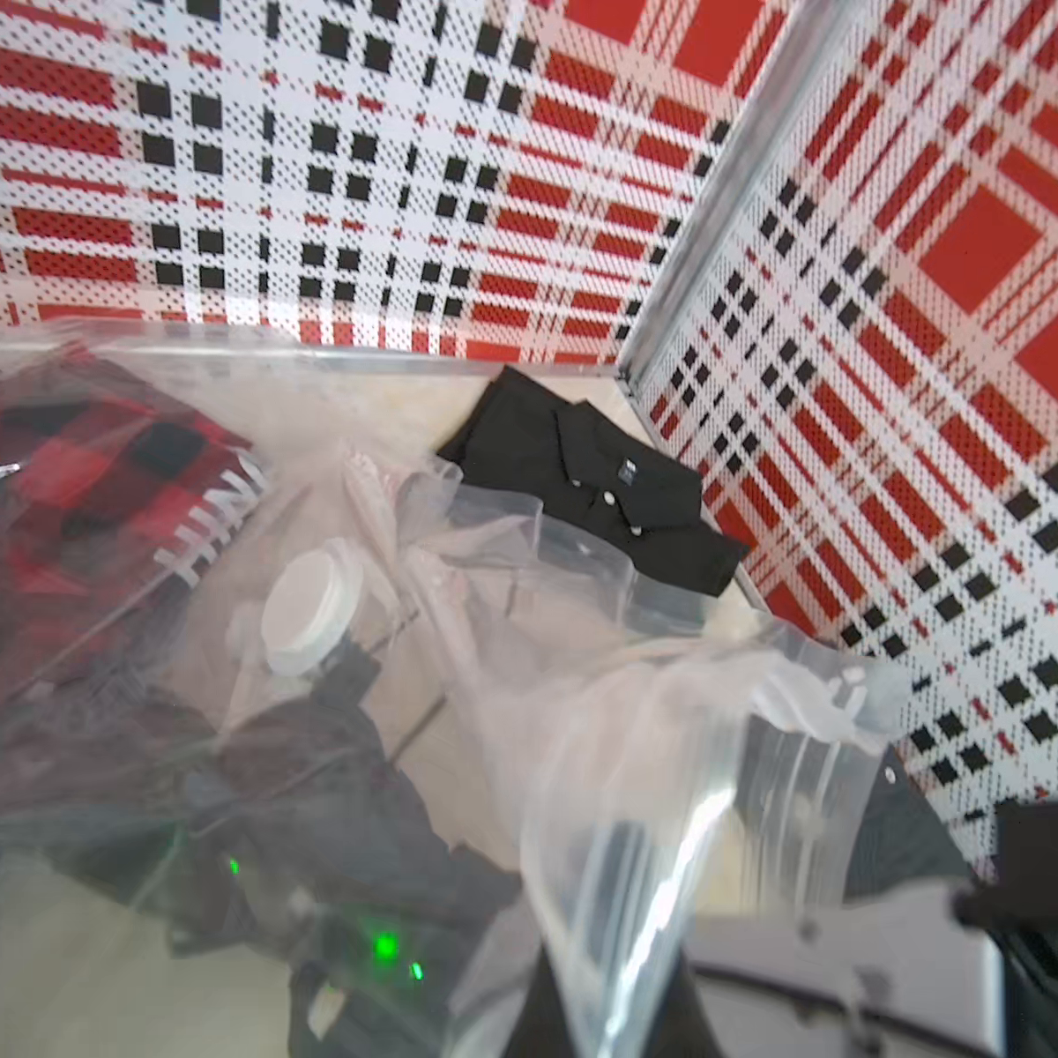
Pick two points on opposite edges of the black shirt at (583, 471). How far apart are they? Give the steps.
Physical size ≈ 30.4 cm
Edge pixels: (470, 414), (745, 555)
Size in the image = √((745 − 470)² + (555 − 414)²) = 309 px
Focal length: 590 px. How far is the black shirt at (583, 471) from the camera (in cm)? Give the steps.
Distance = focal length × physical size / size in the image = 590 × 30.4 / 309 = 58.0 cm
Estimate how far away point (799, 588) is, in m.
0.66
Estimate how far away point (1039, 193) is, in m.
0.45
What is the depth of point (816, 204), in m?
0.59
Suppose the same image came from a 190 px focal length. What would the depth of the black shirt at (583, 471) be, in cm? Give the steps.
Distance = focal length × physical size / size in the image = 190 × 30.4 / 309 = 18.7 cm
